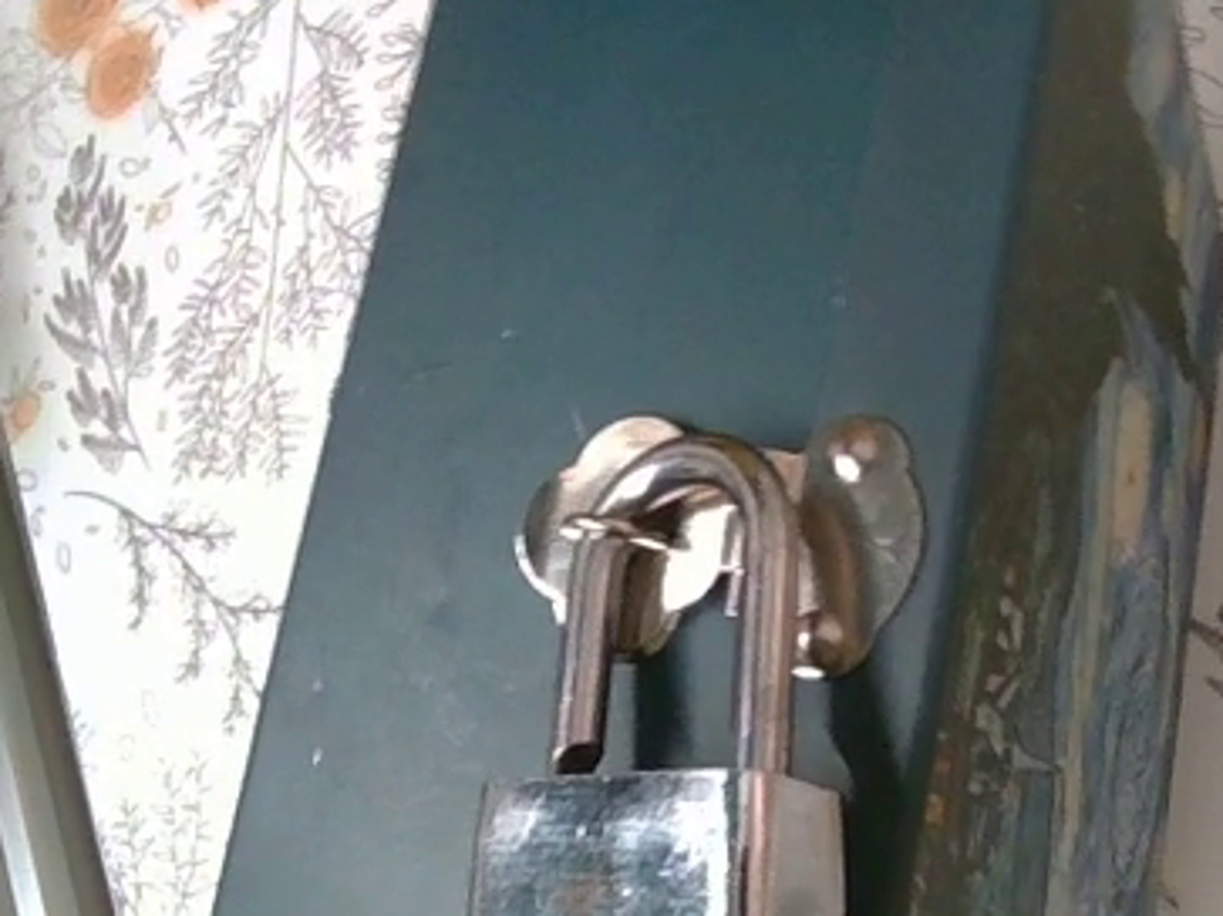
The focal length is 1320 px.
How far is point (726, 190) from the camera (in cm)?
12.9
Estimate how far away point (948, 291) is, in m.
0.114
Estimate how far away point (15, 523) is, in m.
0.358
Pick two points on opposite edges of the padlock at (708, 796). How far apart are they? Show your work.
Real size ≈ 2.8 cm
Opposite edges: (492, 786), (838, 802)
Apparent size = √((838 − 492)² + (802 − 786)²) = 346 px
